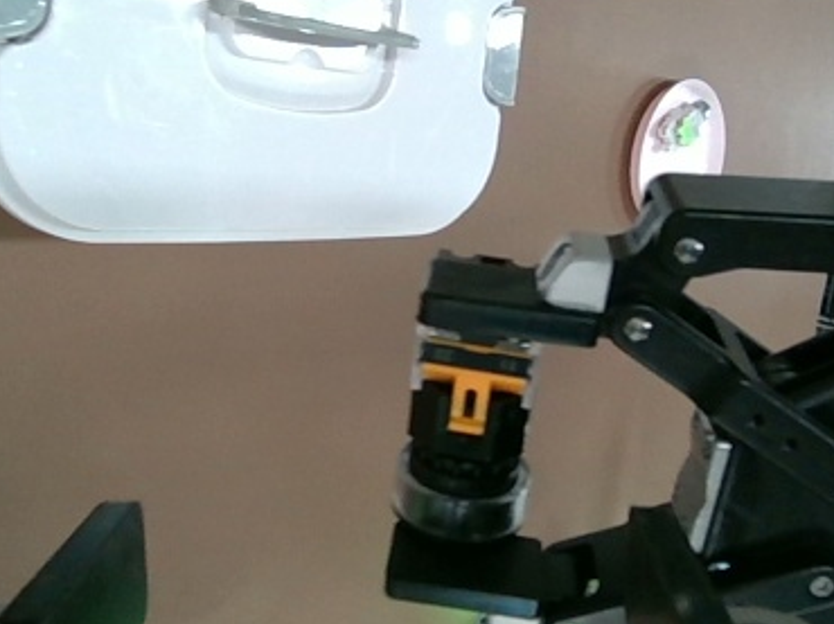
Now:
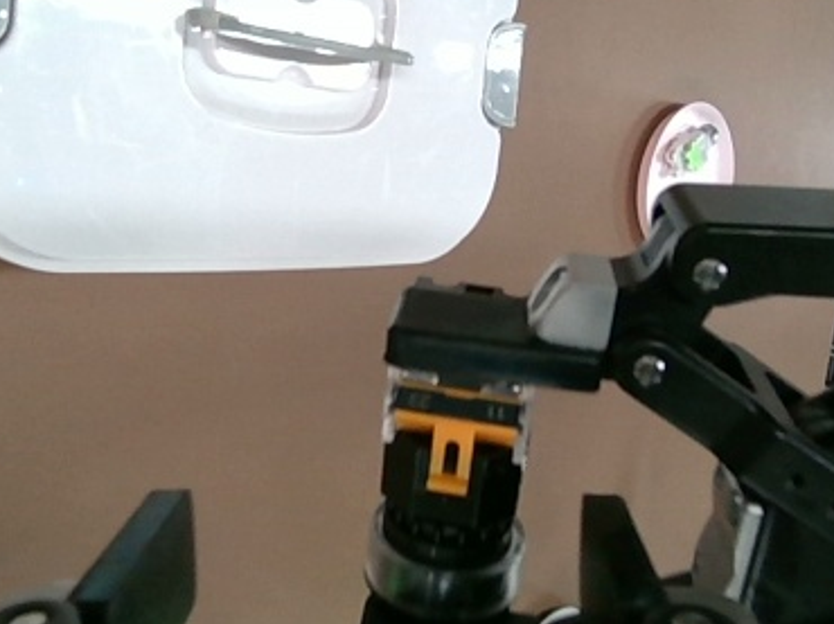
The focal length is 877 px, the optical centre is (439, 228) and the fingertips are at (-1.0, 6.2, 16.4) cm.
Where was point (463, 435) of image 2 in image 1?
[480, 383]
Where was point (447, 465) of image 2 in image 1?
[466, 409]
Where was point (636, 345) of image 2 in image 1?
[628, 309]
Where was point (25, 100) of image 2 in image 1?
[62, 83]
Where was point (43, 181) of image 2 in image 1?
[79, 158]
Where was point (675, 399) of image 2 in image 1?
[659, 354]
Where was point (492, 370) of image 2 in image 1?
[506, 329]
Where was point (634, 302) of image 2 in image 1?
[626, 273]
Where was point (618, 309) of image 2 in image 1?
[613, 279]
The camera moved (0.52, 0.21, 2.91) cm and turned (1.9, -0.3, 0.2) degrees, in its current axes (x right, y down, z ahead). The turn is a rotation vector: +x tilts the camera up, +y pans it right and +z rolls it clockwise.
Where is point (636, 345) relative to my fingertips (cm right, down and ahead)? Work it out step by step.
Same point in image 1: (628, 309)
Lens distortion: small
Corrected for the turn = (628, 309) rotated by (-1.9, 0.3, -0.2) degrees = (634, 338)
Parallax in y = 338 − 345 = -7 px, too small to triangulate
Estimated depth ≈ 15.2 cm
Right of the camera = (x − centre x) × depth / focal length = (636 − 439) × 15.2 / 877 = 3.4 cm
Down from the camera = (y − centre y) × depth / focal length = (345 − 228) × 15.2 / 877 = 2.0 cm
Offset = (right, down, depth) − fingertips = (3.4, 2.0, 15.2) − (-1.0, 6.2, 16.4) = (4.4, -4.2, -1.2) cm
Between the fingers? no
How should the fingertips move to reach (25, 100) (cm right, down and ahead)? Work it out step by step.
Same point in image 1: (62, 83)
Lens distortion: small
Corrected for the turn = (62, 83) rotated by (-1.9, 0.3, -0.2) degrees = (69, 114)
Parallax in x = 69 − 25 = 44 px
Pixels from centre = 69 − 439 = -370 px
Depth = (focal length × move right − pixels from centre × move ahead) / parallax = (877 × 0.52 − (-370) × 2.91) / 44 = (456.04 − (-1076.7)) / 44 = 1532.74 / 44 = 34.8 cm
Right of the camera ≈ -16.6 cm
Down from the camera ≈ -5.2 cm
Offset = (right, down, depth) − fingertips = (-16.6, -5.2, 34.8) − (-1.0, 6.2, 16.4) = (-15.6, -11.4, 18.4) cm
Between the fingers? no
